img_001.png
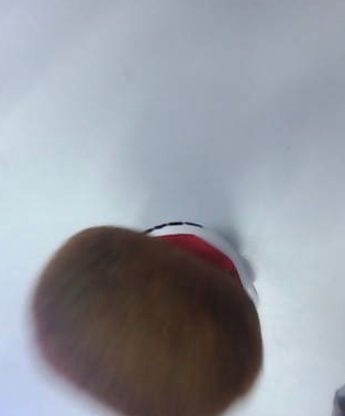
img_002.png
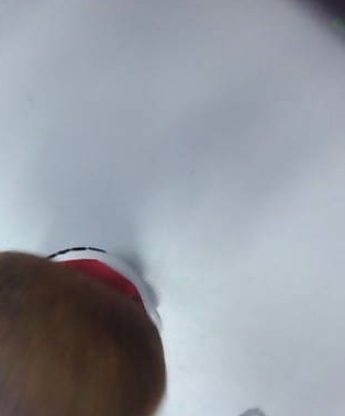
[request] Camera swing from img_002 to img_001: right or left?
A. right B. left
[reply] B.
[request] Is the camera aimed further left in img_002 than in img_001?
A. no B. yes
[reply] A.
